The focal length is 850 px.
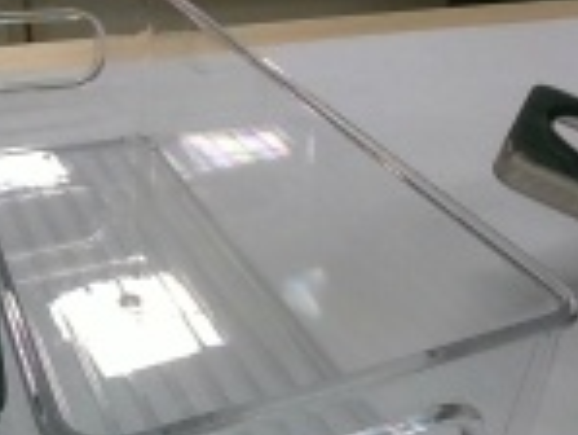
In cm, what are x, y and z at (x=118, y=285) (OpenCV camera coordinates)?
(-5.6, 2.2, 28.1)

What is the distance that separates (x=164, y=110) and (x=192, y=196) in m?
0.041

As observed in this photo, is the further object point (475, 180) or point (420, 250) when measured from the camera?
point (475, 180)

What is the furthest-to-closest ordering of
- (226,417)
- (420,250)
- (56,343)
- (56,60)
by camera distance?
(56,60), (56,343), (420,250), (226,417)

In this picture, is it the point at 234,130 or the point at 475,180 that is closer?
the point at 234,130

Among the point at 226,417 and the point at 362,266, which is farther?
the point at 362,266

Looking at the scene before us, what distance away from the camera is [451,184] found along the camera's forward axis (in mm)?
363

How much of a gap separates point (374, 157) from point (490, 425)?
0.075 meters

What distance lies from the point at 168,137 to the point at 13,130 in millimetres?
64

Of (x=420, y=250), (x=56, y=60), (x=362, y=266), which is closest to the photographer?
(x=420, y=250)

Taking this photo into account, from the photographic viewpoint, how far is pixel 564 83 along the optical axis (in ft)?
1.594

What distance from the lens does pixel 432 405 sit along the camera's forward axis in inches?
5.93

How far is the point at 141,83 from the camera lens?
352 millimetres

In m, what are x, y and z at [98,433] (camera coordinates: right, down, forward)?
(-0.051, 0.057, 0.227)

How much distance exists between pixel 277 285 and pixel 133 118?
0.396ft

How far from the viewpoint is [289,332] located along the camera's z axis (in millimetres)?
263

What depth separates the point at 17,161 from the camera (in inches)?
13.63

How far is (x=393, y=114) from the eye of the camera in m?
0.429

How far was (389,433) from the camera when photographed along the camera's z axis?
0.478 ft

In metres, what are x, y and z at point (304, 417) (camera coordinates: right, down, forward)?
(0.003, 0.032, 0.138)

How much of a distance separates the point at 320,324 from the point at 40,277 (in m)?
0.096

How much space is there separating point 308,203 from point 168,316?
5.9 cm

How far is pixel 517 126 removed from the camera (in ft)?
0.812
